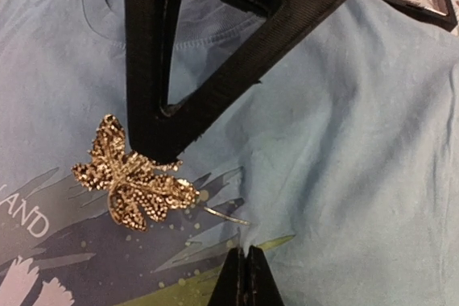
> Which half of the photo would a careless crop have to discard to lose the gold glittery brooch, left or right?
Left.
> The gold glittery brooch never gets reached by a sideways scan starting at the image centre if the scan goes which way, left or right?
Right.
